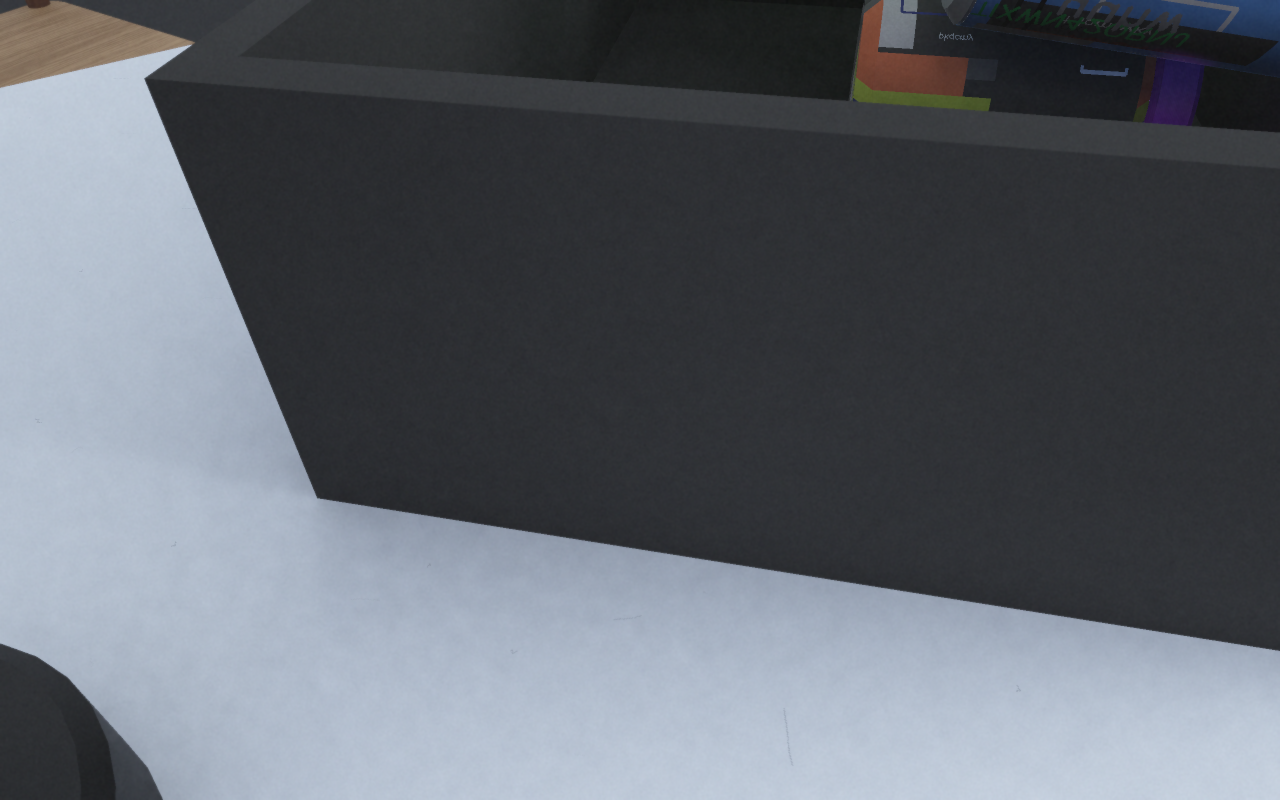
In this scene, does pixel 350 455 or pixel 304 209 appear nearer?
pixel 304 209

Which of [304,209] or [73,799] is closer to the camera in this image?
[73,799]

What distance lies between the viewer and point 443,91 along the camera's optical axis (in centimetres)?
15.8

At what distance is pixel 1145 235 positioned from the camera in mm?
146

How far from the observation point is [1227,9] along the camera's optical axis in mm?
240

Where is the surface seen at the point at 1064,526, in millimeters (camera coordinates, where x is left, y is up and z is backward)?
(-93, -28, -195)

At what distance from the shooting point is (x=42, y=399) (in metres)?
0.279

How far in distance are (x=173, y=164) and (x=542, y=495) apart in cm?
27.2

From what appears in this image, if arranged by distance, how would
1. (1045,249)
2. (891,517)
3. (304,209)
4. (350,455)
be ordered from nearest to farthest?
(1045,249) < (304,209) < (891,517) < (350,455)

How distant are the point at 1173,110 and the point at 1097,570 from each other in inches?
7.14

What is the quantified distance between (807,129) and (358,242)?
93 mm

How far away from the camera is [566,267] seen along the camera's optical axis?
0.174m

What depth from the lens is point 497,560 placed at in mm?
231

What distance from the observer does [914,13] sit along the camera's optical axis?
30.8cm

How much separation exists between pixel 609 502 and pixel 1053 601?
0.359 ft

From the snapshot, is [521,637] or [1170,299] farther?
[521,637]

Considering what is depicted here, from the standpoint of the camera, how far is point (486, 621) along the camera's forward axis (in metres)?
0.218

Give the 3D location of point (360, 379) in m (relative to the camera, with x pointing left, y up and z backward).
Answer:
(0.066, 0.005, -0.210)

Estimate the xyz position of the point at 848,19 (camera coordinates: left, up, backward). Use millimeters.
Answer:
(-114, 208, -486)

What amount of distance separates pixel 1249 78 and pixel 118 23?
4.252 ft

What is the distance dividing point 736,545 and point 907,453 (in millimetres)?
53

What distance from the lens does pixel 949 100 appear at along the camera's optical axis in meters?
0.307

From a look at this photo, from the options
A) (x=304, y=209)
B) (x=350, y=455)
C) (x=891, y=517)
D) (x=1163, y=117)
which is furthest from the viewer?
(x=1163, y=117)
